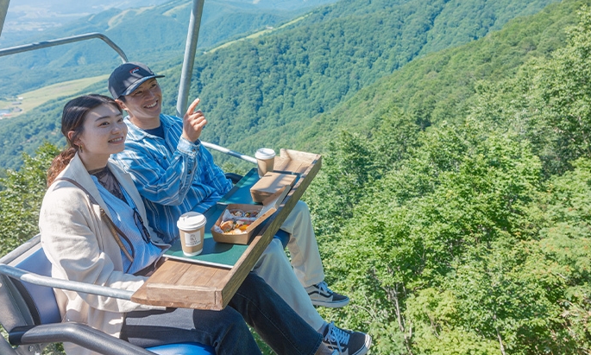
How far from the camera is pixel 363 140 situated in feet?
87.9

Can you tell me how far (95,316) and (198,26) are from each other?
2194mm

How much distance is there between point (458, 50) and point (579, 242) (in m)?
67.7

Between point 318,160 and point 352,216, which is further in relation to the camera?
point 352,216

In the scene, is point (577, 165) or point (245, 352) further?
point (577, 165)

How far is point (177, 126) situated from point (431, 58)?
80.1 metres

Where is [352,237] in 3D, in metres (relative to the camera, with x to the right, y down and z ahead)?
(2.05, 2.15, 16.08)

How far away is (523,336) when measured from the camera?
10.5 m

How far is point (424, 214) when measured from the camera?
14923 millimetres

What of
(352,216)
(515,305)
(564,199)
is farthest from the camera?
(352,216)

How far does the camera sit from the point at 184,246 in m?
1.96

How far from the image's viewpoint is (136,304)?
201 centimetres

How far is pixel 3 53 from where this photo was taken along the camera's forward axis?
2.03 m

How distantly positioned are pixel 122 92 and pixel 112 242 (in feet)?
3.00

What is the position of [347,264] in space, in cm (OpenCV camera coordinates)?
(171, 288, 1469)

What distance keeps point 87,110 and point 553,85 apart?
22.8m

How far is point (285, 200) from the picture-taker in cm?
245

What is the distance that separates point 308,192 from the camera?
27.8m

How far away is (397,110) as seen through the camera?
36.2 meters

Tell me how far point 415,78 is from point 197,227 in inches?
2849

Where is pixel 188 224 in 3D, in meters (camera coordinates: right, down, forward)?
(-0.46, 0.20, 1.91)

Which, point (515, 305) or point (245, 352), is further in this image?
point (515, 305)

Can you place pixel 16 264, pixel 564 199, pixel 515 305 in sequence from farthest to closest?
pixel 564 199 → pixel 515 305 → pixel 16 264
